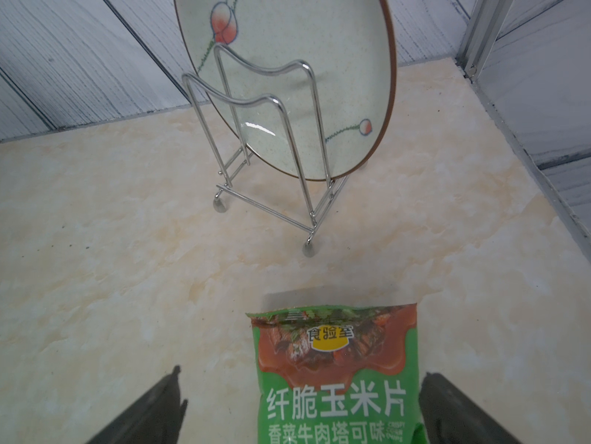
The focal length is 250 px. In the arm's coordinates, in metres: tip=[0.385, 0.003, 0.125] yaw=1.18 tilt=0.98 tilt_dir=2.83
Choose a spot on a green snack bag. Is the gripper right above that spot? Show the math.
Green snack bag: at (337, 384)
Where the gripper would land: (317, 382)
Error right in the picture ≈ 0.012 m
Error up in the picture ≈ -0.001 m
Picture right, in the arm's axes = (cos(yaw), sin(yaw)) = (cos(1.18), sin(1.18)) = (0.381, 0.925)
Picture up, in the arm's axes = (-sin(yaw), cos(yaw)) = (-0.925, 0.381)
Move = error right · picture right + error up · picture up = 0.012 · (0.381, 0.925) + (-0.001) · (-0.925, 0.381) = (0.005, 0.011) m
Target = tip + move = (0.385, 0.003) + (0.005, 0.011) = (0.390, 0.014) m
Length of the move = √(0.005² + 0.011²) = 0.012 m
Lined up (within 0.02 m)? 0.012 < 0.02, so yes
